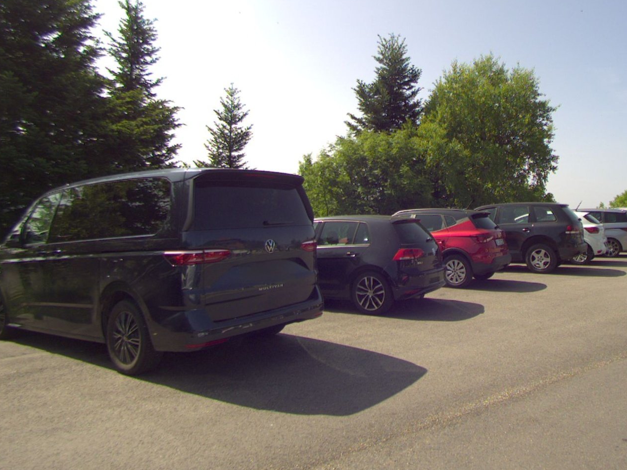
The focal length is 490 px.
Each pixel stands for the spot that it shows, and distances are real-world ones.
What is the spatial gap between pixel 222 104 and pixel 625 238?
1643cm

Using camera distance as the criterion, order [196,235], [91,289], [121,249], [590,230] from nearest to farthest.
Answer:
[196,235] < [121,249] < [91,289] < [590,230]

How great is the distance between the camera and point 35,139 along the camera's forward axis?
9.27 m

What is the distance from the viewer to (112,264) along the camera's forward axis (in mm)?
4961

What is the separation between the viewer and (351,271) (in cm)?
732

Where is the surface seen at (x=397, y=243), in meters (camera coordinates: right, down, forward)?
(1.24, 0.11, 7.08)

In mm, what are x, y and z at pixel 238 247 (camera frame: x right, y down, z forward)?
(-670, 105, 4593)

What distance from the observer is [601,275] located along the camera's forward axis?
34.8ft

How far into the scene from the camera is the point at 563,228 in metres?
11.1

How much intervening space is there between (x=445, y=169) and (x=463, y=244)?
9784 millimetres

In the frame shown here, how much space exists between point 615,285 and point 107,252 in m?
8.94

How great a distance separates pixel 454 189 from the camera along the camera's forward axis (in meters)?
18.4

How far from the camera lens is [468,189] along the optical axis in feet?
74.1

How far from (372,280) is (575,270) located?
706 cm

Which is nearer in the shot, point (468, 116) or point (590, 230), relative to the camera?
point (590, 230)

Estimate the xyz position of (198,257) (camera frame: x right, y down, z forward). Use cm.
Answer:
(-99, 18, 445)

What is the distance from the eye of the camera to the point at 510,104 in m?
21.1

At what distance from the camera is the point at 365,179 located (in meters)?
18.3

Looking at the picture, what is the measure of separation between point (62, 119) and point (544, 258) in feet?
35.5

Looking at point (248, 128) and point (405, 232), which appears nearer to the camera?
point (405, 232)

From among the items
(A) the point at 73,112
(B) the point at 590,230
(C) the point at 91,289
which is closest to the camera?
(C) the point at 91,289

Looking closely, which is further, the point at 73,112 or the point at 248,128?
the point at 248,128

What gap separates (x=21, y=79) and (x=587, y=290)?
1138cm
